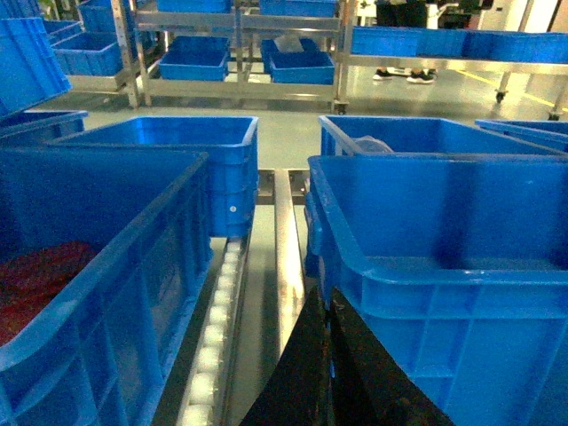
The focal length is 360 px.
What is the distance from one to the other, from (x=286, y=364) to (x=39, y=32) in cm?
102.5

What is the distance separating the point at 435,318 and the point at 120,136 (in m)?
0.82

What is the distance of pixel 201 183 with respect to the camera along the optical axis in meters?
0.48

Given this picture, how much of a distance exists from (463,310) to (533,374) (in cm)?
8.5

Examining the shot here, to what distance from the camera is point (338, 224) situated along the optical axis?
279 millimetres

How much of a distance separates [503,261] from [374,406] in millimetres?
597

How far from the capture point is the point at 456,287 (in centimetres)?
21.2

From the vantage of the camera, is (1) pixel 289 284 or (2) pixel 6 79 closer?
(1) pixel 289 284

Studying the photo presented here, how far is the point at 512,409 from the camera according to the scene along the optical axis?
26.2cm

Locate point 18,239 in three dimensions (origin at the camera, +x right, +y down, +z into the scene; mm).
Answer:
(-426, 26, 551)

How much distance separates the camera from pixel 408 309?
0.22 meters

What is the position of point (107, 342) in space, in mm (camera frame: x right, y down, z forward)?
(-112, 73, 215)

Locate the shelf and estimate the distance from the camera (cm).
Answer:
(288, 240), 61.9 cm

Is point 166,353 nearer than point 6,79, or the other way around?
point 166,353

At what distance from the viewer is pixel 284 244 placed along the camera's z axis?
60.5 cm

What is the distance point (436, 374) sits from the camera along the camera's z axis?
237 mm

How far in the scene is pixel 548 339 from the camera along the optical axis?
0.772 ft

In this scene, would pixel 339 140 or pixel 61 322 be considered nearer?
pixel 61 322
